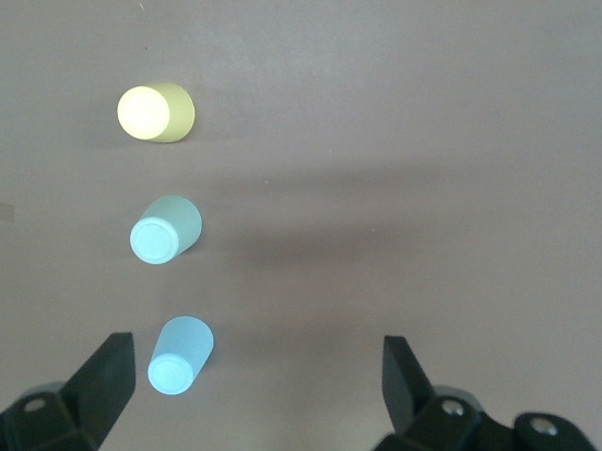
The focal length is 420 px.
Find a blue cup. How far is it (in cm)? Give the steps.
Position in the image: (185, 342)
Edges: (160, 392), (197, 319)
Apparent size = sqrt((197 - 160)^2 + (392 - 319)^2) = 82 px
True size: about 10.7 cm
Depth = focal length * true size / apparent size = 420 * 10.7 / 82 = 54.8 cm
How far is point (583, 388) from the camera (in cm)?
60.0
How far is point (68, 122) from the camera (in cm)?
53.6
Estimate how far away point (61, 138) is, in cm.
53.9
